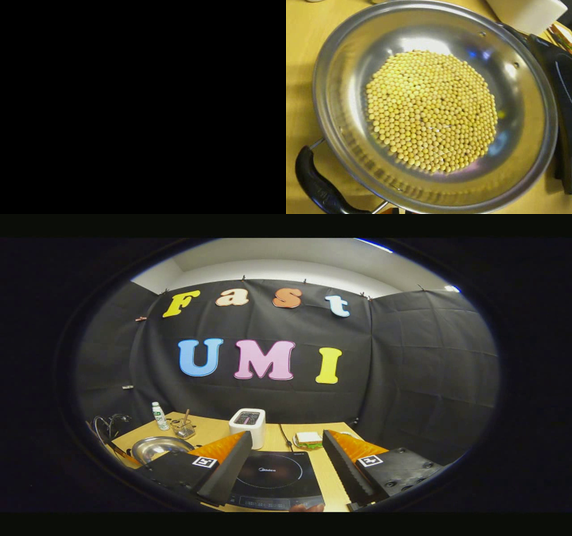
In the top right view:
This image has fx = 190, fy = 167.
depth check: the spot at pixel (551, 204) vs the spot at pixel (499, 17), which is farther
Answer: spot at pixel (499, 17)
How far from the camera would you say the spot at pixel (478, 70) is (cm)? A rough figure will do. Leave out the unit.
Answer: 27
Range to the spot at pixel (354, 8) (cm)? A rough figure will do. Leave out the unit.
Answer: 28
Find the difference in distance from the camera, the spot at pixel (306, 38) versus the spot at pixel (362, 191). I need it in cm. A rough figure will do. Leave out the unit.
Answer: 6
Looking at this photo, what's the depth of the spot at pixel (293, 164) (cm)? A rough figure will do. Leave out the unit.
Answer: 16
Calculate the distance from the spot at pixel (499, 17) to the spot at pixel (362, 191). I need it in cm. A rough figure will do. Leave out the unit.
Answer: 49
Roughly how far is the spot at pixel (293, 164) from the spot at pixel (551, 204) in the actual scene (cm)? A rough figure will do. Leave out the unit.
Answer: 40
how far is the spot at pixel (478, 70) from the spot at pixel (306, 38) in real life
I need it in cm. A rough figure will do. Leave out the unit.
Answer: 27
